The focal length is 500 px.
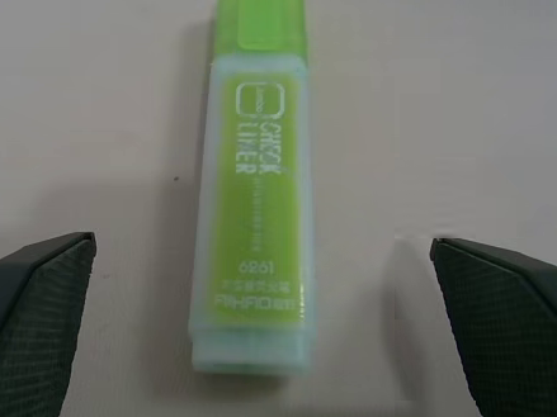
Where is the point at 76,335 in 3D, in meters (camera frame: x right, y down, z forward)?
(-0.036, 0.023, 0.086)

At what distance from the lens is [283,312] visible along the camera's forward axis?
0.293ft

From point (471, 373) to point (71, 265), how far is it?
0.235ft

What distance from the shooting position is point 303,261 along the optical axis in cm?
9.6

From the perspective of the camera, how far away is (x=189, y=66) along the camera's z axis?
0.140 metres

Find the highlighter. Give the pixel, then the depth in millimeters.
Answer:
(253, 175), 103 millimeters

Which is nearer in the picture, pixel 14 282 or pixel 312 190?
pixel 14 282

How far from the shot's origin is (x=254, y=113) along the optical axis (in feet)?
0.363

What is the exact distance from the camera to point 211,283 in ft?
0.301

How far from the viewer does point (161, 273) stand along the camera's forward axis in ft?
0.364

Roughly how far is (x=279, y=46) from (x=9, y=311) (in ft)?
0.282

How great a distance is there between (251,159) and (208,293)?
0.030 metres

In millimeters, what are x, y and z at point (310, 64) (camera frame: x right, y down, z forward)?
(9, -41, 143)

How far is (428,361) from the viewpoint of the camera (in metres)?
0.103

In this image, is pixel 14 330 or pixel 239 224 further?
pixel 239 224

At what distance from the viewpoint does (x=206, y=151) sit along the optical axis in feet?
0.356

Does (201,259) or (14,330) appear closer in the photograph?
(14,330)

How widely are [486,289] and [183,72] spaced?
0.315 feet
